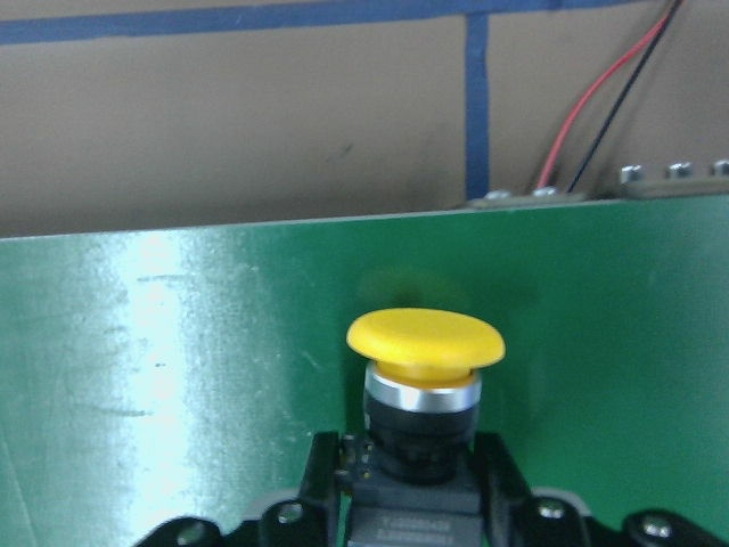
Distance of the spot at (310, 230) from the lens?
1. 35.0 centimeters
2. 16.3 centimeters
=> 2.
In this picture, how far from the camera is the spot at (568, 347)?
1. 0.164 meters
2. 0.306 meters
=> 1.
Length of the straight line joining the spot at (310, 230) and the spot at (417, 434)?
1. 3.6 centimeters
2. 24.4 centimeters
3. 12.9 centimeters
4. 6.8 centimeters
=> 4.
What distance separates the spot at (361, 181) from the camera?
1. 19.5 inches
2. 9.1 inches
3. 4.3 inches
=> 2.
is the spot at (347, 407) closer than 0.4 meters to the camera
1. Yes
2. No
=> 1.
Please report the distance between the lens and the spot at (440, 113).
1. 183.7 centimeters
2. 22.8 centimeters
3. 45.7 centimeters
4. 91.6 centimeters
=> 2.
